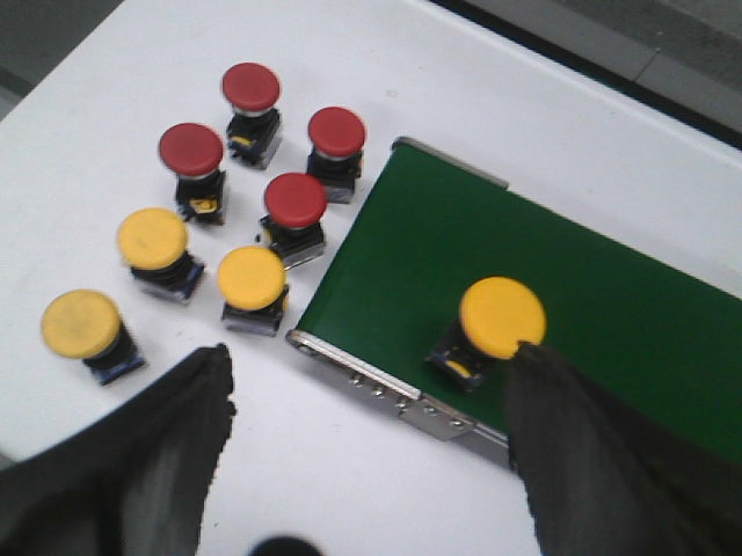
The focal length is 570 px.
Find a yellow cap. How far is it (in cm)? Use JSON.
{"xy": [501, 313], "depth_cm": 26.1}
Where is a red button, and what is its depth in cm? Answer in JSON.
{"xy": [295, 197], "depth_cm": 34.1}
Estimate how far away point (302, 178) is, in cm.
34.6
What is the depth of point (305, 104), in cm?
46.2
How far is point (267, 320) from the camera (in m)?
0.350
